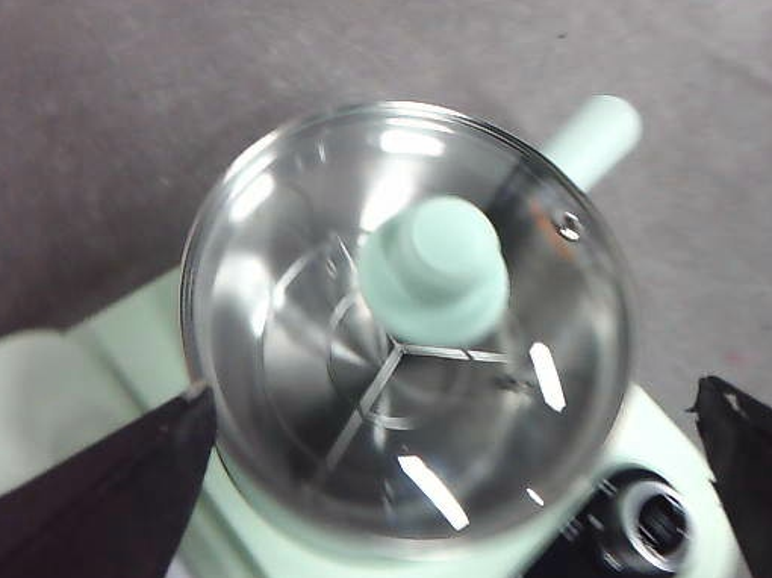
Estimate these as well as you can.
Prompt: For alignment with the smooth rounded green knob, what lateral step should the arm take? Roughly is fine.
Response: 8 millimetres left

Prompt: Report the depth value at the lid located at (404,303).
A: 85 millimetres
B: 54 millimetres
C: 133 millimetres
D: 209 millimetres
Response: D

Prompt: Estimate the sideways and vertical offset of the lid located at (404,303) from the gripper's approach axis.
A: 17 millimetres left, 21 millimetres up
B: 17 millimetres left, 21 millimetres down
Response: B

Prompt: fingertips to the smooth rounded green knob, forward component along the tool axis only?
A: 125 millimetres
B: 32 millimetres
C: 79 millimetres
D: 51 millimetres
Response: C

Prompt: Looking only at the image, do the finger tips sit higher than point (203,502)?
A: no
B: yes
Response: B

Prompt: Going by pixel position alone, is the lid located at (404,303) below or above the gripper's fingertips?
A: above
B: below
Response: A

